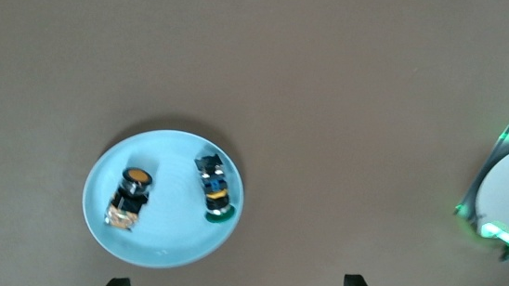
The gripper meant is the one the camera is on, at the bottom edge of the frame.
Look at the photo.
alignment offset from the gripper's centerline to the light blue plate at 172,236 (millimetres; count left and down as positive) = [108, 78]
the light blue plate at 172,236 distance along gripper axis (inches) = 11.6
